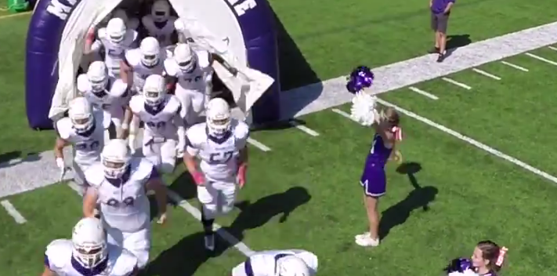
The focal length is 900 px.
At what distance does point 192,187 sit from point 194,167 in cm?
154

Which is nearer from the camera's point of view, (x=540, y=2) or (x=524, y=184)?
(x=524, y=184)

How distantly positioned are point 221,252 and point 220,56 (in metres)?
3.66

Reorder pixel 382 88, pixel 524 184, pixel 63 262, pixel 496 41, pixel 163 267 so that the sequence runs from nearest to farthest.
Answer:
pixel 63 262 → pixel 163 267 → pixel 524 184 → pixel 382 88 → pixel 496 41

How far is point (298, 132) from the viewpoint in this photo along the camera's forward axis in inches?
515

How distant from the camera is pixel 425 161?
12.4 metres

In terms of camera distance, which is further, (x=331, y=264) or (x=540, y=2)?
(x=540, y=2)

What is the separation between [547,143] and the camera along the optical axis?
13.4 metres

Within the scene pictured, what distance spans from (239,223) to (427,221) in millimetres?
2242

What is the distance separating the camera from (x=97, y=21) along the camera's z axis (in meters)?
12.2

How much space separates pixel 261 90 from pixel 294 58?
143 inches

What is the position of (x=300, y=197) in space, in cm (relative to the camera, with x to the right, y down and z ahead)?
(27, 73, 1126)

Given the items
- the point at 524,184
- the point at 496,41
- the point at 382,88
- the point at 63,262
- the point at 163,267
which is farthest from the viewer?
the point at 496,41

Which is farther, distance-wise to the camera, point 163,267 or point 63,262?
point 163,267

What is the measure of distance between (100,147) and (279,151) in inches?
135

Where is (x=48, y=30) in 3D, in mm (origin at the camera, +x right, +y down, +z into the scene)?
(-3137, -1476, 12084)

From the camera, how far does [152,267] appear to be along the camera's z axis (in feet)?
31.3

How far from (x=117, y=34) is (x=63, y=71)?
0.96 meters

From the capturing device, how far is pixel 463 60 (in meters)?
16.4

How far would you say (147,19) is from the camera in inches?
524

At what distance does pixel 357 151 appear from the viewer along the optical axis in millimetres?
12616

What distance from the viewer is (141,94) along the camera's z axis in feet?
35.5

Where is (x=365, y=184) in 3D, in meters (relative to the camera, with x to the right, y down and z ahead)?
(0.93, 0.50, 9.83)
